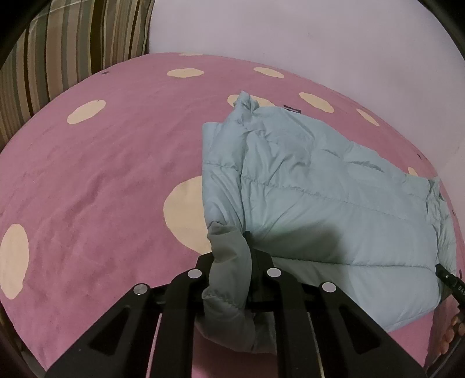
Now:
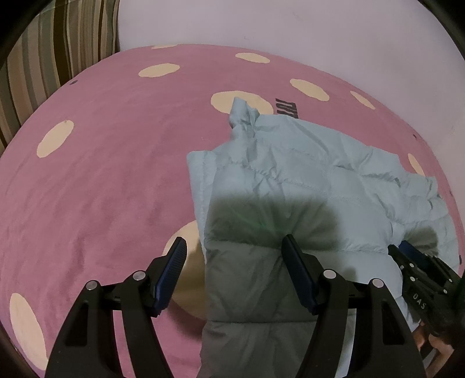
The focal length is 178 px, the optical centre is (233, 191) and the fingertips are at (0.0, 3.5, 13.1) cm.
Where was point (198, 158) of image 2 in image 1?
[211, 127]
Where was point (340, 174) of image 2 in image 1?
[324, 155]
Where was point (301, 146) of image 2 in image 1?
[291, 129]
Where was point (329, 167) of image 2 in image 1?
[315, 149]
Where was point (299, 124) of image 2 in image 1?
[291, 115]
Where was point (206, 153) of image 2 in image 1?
[217, 124]
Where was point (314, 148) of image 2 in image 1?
[303, 133]
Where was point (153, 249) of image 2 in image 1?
[161, 190]
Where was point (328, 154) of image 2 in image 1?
[315, 140]
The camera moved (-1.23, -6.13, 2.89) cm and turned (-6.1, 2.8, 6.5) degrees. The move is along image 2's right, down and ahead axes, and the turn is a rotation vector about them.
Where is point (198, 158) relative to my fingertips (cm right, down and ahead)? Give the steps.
In image 1: (211, 127)
Lens distortion: too large to triangulate
Estimated depth: about 16.4 cm
Right of the camera: about -3.4 cm
Down from the camera: about -3.1 cm
Offset = (right, down, depth) - fingertips = (-3.4, -3.1, 16.4) - (0.0, 3.5, 13.1) = (-3.4, -6.6, 3.3) cm
Between the fingers? no
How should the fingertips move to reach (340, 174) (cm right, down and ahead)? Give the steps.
In image 1: (324, 155)
Lens distortion: noticeable, but triangulation still works here
With the camera's turn undone = (324, 155) rotated by (6.1, -2.8, -6.5) degrees = (310, 126)
Parallax in y = 126 - 174 = -48 px
Pixels from centre = 126 - 191 = -65 px
Depth = (focal length * move down - pixels from centre * move ahead) / parallax = (178 * (-6.13) - (-65) * 2.89) / (-48) = (-1091.14 - (-187.85)) / (-48) = -903.29 / (-48) = 18.8 cm
Right of the camera: about 13.0 cm
Down from the camera: about -2.2 cm
Offset = (right, down, depth) - fingertips = (13.0, -2.2, 18.8) - (0.0, 3.5, 13.1) = (13.0, -5.7, 5.7) cm
Between the fingers? no
